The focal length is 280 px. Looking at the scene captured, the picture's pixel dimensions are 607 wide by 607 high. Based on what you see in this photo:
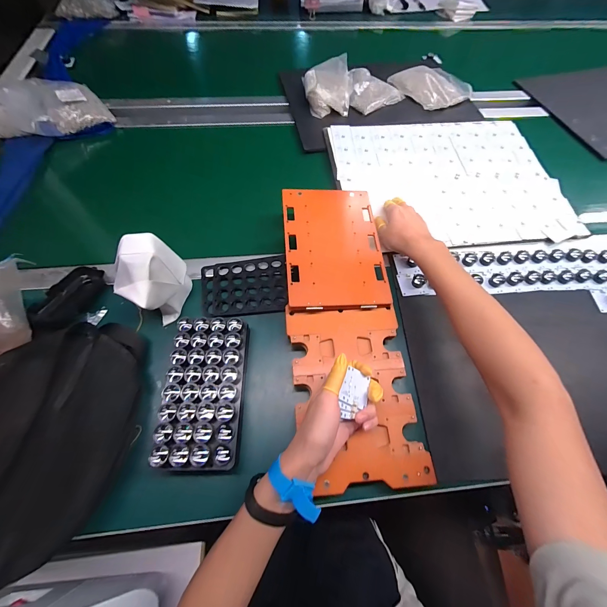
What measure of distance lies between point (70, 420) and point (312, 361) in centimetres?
32.1

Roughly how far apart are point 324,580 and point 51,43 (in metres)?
1.506

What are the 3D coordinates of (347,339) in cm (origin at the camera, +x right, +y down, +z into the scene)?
(6.6, 5.4, 41.1)

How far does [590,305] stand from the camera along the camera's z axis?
47.7cm

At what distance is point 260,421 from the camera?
1.278 feet

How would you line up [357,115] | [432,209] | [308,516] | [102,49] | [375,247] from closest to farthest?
1. [308,516]
2. [375,247]
3. [432,209]
4. [357,115]
5. [102,49]

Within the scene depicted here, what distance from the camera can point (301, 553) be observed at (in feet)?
1.502

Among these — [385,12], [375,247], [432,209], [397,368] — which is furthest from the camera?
[385,12]

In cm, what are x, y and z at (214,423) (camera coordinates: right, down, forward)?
(-11.1, 14.9, 34.3)

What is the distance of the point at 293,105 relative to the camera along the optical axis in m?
0.719

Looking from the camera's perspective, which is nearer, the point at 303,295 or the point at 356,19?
the point at 303,295

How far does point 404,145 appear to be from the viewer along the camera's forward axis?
642 mm

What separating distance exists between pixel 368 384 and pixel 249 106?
2.468 ft

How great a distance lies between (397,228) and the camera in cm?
45.6

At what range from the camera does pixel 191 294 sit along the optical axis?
1.518ft

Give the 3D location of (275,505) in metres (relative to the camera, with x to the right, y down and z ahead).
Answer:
(-0.030, 0.216, 0.295)

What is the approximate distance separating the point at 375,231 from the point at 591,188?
3.480ft

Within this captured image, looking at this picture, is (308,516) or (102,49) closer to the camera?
(308,516)

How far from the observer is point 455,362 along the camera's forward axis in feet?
1.431

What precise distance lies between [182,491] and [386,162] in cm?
70.9

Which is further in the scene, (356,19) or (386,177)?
(356,19)

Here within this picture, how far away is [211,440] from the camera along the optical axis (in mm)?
337

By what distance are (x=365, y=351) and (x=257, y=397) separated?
0.171 metres
